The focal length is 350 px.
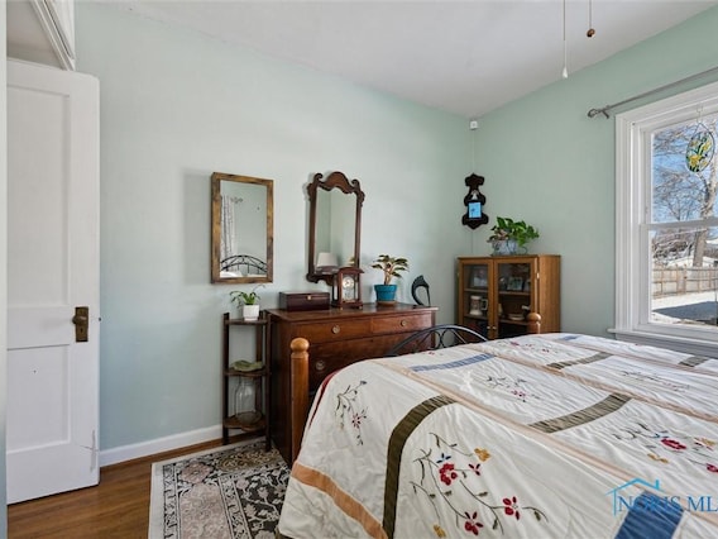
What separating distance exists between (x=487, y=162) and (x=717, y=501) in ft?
10.8

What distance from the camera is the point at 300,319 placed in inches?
82.8

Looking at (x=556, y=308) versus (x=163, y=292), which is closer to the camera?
(x=163, y=292)

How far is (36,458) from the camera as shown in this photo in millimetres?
1668

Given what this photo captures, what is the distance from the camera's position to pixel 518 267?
114 inches

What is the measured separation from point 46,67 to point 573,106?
344cm

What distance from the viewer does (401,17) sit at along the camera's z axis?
7.11ft

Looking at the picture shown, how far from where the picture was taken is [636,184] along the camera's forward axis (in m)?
2.55

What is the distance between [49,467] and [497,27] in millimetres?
3561

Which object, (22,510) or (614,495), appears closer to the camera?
(614,495)

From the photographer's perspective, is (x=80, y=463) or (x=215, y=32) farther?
(x=215, y=32)

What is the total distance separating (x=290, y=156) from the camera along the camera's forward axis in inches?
102

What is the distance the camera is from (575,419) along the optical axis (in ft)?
3.11

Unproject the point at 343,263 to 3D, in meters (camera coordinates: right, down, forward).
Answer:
(-0.13, -0.04, 2.82)

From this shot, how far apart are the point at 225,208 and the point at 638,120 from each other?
2.87 metres

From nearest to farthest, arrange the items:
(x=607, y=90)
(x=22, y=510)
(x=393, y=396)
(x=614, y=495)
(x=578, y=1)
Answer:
(x=614, y=495)
(x=393, y=396)
(x=22, y=510)
(x=578, y=1)
(x=607, y=90)

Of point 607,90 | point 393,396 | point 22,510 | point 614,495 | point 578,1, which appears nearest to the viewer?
point 614,495

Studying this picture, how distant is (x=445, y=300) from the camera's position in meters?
3.45

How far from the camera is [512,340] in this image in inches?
70.7

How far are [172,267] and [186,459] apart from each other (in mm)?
1172

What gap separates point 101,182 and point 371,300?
6.76 feet

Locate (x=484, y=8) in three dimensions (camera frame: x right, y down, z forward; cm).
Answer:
(73, -154, 211)

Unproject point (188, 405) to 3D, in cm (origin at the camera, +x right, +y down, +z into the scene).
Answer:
(-111, 88, 223)
